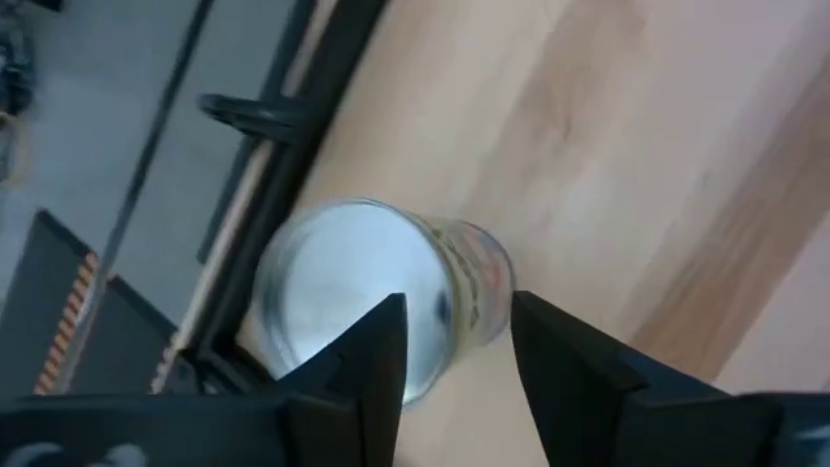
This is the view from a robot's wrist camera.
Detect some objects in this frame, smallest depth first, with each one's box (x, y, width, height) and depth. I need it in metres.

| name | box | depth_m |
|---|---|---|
| silver tin can | [252, 198, 263, 205] | 0.118 |
| black plastic clamp | [198, 95, 109, 48] | 0.243 |
| black metal frame | [169, 0, 219, 392] | 0.258 |

